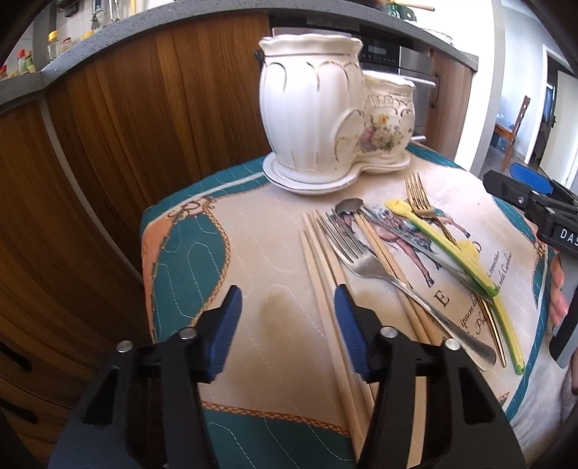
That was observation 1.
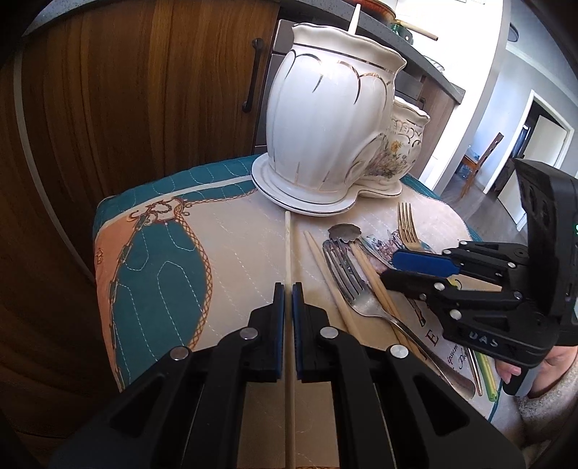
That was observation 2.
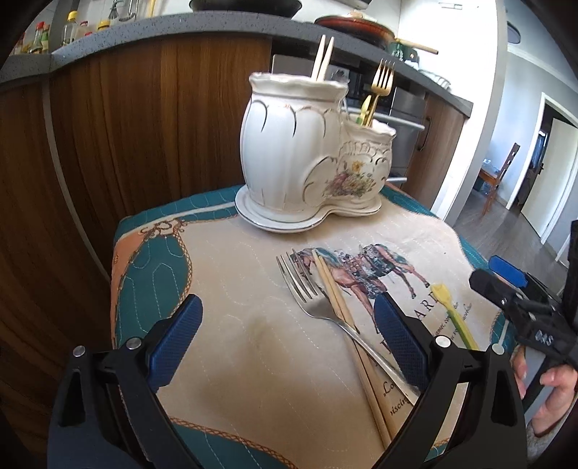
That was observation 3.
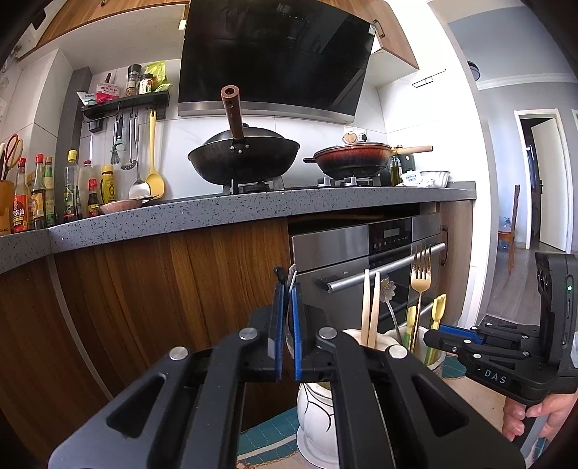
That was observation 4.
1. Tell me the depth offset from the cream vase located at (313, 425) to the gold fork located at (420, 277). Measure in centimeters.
11.4cm
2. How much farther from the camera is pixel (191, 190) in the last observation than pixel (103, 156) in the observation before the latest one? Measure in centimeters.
53.7cm
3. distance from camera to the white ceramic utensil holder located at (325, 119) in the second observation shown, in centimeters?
12.0cm
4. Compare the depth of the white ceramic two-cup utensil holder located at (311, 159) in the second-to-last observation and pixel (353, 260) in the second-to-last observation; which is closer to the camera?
The white ceramic two-cup utensil holder located at (311, 159) in the second-to-last observation
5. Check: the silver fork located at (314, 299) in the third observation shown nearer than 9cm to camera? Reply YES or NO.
NO
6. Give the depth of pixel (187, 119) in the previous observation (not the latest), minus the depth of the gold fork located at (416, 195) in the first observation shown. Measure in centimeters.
14.6cm
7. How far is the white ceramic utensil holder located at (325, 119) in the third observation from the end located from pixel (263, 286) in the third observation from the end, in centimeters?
11.2cm
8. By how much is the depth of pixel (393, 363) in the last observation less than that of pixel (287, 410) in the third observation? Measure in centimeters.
4.6cm
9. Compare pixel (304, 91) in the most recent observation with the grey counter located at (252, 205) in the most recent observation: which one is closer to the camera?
The grey counter located at (252, 205) in the most recent observation
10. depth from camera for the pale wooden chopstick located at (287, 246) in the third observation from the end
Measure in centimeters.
16.5cm
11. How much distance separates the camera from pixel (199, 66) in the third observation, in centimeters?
29.7cm
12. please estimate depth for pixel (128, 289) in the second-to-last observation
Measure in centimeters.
15.0cm
